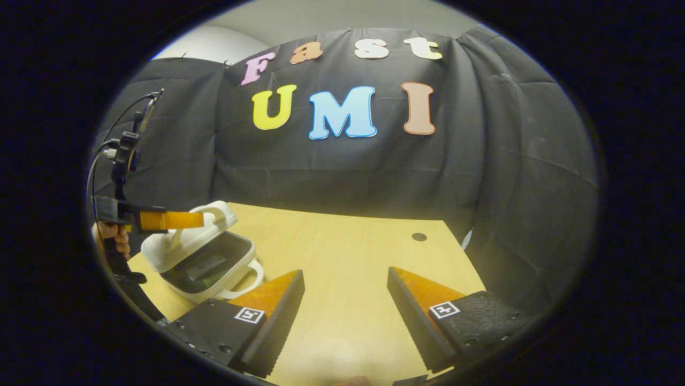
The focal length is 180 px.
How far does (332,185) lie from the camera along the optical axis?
0.791 meters

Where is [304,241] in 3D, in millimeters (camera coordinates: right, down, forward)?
(-124, 151, 507)

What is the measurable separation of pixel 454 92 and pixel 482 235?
2.457 feet

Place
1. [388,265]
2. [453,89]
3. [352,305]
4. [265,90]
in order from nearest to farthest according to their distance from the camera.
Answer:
[352,305], [388,265], [453,89], [265,90]

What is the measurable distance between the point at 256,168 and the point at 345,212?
585mm

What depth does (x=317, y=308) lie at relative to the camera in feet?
0.893

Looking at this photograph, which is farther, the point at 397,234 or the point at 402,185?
the point at 402,185

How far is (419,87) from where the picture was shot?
21.57 inches

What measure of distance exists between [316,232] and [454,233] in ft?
2.174

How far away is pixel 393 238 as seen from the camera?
20.45 inches

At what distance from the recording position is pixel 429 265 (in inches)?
14.95

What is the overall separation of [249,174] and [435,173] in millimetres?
1001

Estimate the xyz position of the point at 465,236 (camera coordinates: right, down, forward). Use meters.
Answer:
(0.623, 0.218, 0.689)

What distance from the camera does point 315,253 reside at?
45.2 centimetres

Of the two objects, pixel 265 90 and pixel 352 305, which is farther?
pixel 265 90

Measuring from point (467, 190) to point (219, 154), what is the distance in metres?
1.503

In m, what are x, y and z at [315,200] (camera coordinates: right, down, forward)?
(-0.141, 0.009, 0.835)

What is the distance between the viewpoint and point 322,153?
75.8 cm

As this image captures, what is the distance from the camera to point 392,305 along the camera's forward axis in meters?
0.275

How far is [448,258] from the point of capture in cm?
39.3

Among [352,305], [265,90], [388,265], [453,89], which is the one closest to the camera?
[352,305]

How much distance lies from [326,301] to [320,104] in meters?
0.850

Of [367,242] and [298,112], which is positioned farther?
[298,112]
